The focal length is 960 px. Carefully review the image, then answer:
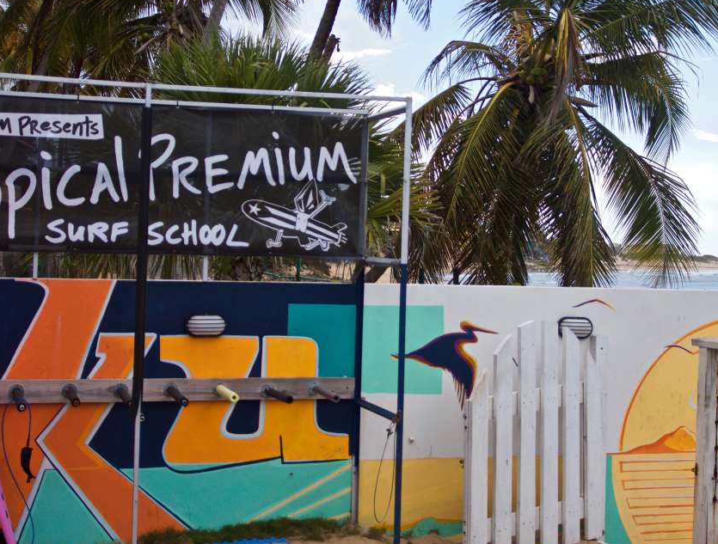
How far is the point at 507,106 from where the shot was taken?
13.7 meters

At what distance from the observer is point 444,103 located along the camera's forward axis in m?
14.2

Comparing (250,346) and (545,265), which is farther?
(545,265)

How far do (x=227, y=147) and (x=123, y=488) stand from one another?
8.34 feet

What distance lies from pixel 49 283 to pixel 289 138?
1.96 metres

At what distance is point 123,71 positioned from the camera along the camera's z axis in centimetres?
1778

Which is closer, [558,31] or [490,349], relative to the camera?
[490,349]

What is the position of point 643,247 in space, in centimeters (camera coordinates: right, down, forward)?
(385, -32, 1285)

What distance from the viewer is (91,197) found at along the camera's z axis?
6.70m

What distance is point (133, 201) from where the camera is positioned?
674 centimetres

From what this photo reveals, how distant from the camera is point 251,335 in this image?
730 cm

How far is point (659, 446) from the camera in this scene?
854 centimetres

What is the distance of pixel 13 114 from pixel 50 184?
53 centimetres

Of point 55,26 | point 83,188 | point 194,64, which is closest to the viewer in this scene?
point 83,188

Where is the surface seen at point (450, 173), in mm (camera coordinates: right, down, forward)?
(1283, -1392, 13471)

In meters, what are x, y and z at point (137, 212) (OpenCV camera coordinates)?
(-1.53, -0.41, 6.75)

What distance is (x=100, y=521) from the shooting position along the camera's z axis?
7.00 metres

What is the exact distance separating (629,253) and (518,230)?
1.64 meters

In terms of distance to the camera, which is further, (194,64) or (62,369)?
(194,64)

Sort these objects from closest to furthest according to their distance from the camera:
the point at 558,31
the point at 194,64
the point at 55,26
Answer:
1. the point at 194,64
2. the point at 558,31
3. the point at 55,26

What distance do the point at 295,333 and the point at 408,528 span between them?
71.4 inches

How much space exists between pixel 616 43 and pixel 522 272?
3.51 meters

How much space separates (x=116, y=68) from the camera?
17.8 meters
